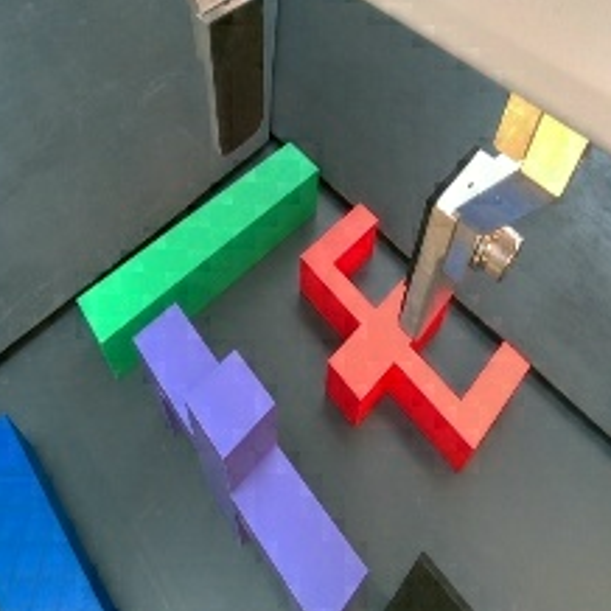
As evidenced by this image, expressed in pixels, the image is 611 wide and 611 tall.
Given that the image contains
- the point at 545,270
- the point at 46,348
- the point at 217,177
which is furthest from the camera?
the point at 217,177

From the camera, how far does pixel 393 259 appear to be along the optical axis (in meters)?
0.37

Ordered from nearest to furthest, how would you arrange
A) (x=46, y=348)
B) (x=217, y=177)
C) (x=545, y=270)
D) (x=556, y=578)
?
(x=556, y=578), (x=545, y=270), (x=46, y=348), (x=217, y=177)

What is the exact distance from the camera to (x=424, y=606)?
0.755 ft

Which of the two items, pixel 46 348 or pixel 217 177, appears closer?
pixel 46 348

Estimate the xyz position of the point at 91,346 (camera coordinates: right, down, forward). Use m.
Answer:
(-0.161, 0.023, 0.324)

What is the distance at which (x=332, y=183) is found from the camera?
0.40 m

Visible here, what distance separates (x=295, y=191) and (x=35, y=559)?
10.05 inches

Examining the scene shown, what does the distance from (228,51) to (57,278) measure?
0.846 feet

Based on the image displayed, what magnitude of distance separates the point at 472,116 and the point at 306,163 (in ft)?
0.43

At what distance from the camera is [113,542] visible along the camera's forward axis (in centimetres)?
26.2

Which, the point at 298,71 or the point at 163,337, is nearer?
the point at 163,337

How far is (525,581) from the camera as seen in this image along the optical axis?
263 millimetres

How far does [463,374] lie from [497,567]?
9.9 cm

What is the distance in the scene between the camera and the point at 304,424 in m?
0.30

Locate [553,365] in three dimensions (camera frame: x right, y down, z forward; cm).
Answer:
(17.5, 3.2, 31.4)

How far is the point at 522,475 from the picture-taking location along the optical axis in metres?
0.29

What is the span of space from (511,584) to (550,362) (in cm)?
11.9

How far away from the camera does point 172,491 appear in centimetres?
27.8

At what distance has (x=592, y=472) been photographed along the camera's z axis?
29.5cm

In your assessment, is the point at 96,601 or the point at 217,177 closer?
the point at 96,601

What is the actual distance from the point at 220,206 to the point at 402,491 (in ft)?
0.67

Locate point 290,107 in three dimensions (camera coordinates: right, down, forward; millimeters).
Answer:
(-15, -143, 420)
